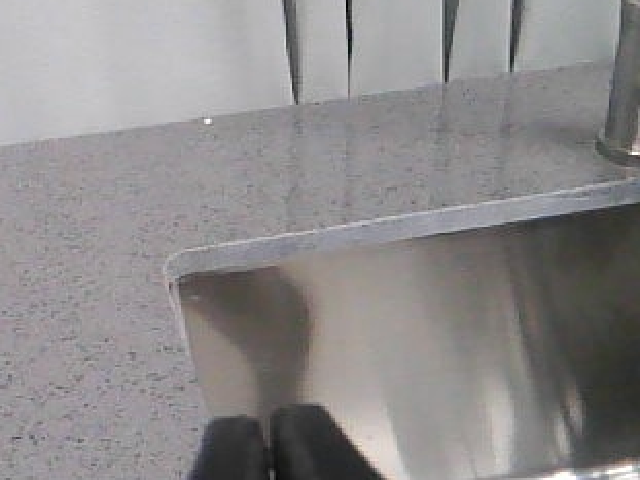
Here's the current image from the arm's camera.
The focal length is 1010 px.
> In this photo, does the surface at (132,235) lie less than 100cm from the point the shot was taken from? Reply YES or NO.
YES.
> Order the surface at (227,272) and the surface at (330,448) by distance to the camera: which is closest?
The surface at (330,448).
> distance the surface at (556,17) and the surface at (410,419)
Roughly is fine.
31cm.
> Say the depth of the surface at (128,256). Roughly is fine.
53cm.
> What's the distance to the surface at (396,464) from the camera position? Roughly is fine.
61cm.
